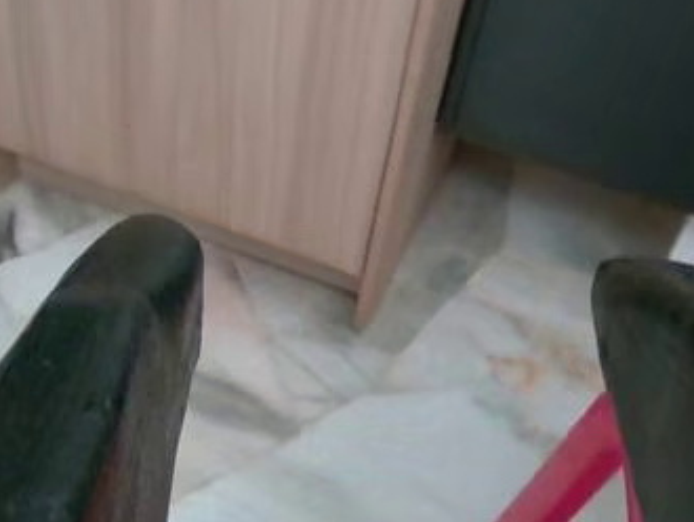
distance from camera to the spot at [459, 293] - 120 centimeters
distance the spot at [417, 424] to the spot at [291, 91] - 41 centimeters
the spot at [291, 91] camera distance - 92 centimeters
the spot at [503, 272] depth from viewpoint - 125 centimeters
